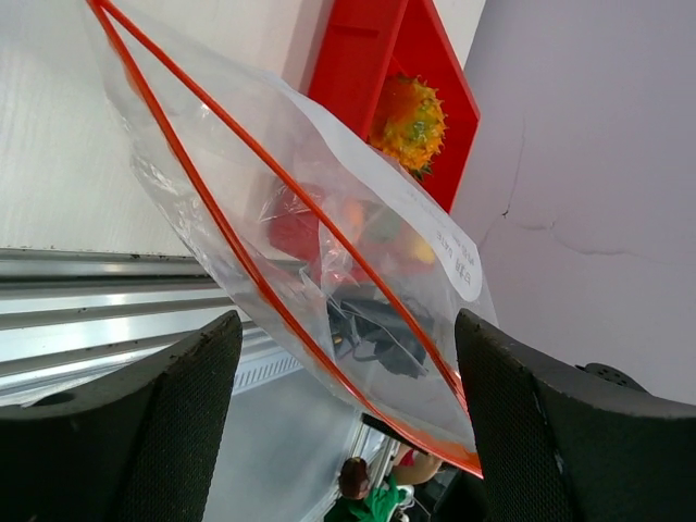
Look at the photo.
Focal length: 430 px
Question: The pineapple near (407, 129) on the left side of the tool? Reply YES or NO.
Answer: NO

Question: How much farther forward along the approach axis is the pineapple near (407, 129) than the fingertips? (in inches) No need to be exact. Answer in a sentence.
Answer: Along where the gripper points, the separation between its tips and the pineapple near (407, 129) is 12 inches.

